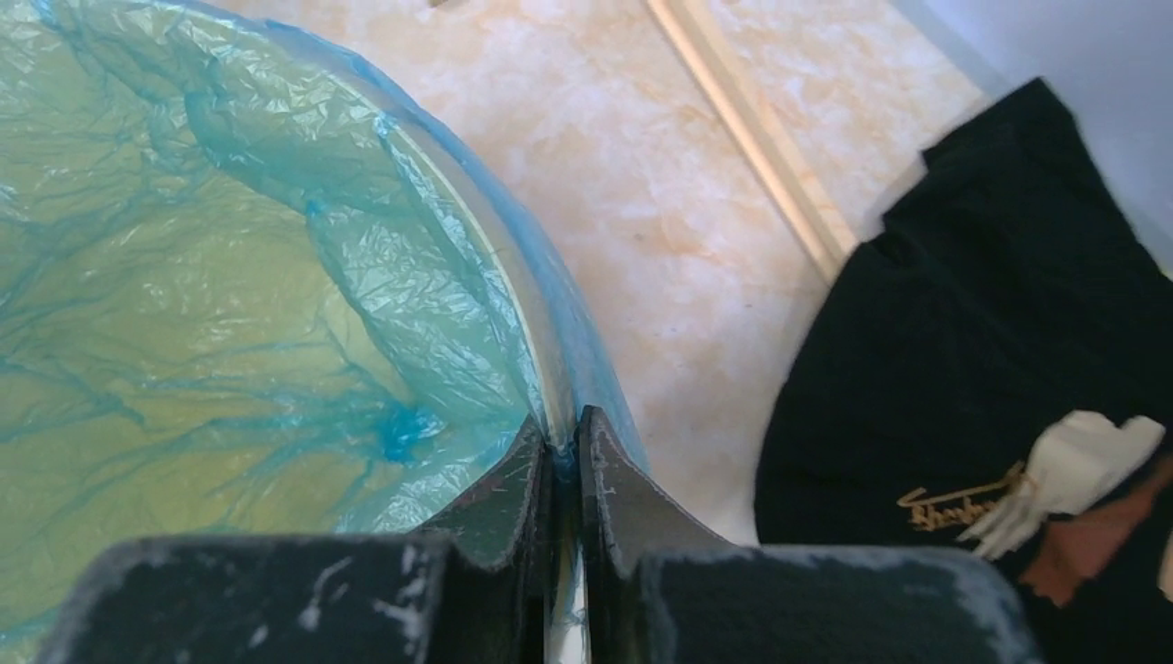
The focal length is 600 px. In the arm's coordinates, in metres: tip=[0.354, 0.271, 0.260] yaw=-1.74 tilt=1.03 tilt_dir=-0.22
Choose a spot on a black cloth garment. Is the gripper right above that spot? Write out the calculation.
Black cloth garment: at (991, 328)
Spot straight below the gripper: (544, 426)
Gap right in the image ≈ 0.286 m
Gap up in the image ≈ 0.064 m
Image right, in the arm's axes = (cos(yaw), sin(yaw)) = (cos(-1.74), sin(-1.74)) = (-0.168, -0.986)
Image up, in the arm's axes = (-sin(yaw), cos(yaw)) = (0.986, -0.168)
Move = gap right · image right + gap up · image up = 0.286 · (-0.168, -0.986) + 0.064 · (0.986, -0.168) = (0.015, -0.293) m
Goal = tip + move = (0.354, 0.271) + (0.015, -0.293) = (0.369, -0.022) m
Length of the move = √(0.015² + (-0.293)²) = 0.293 m
Lined up (within 0.02 m)? 0.293 ≥ 0.02, so no
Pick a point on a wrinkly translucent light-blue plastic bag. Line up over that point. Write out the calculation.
Wrinkly translucent light-blue plastic bag: at (295, 324)
Spot straight below the gripper: (544, 426)
Gap right in the image ≈ -0.097 m
Gap up in the image ≈ 0.035 m
Image right, in the arm's axes = (cos(yaw), sin(yaw)) = (cos(-1.74), sin(-1.74)) = (-0.168, -0.986)
Image up, in the arm's axes = (-sin(yaw), cos(yaw)) = (0.986, -0.168)
Move = gap right · image right + gap up · image up = -0.097 · (-0.168, -0.986) + 0.035 · (0.986, -0.168) = (0.051, 0.090) m
Goal = tip + move = (0.354, 0.271) + (0.051, 0.090) = (0.405, 0.361) m
Length of the move = √(0.051² + 0.090²) = 0.103 m
Already lined up (within 0.02 m)? 0.103 ≥ 0.02, so no
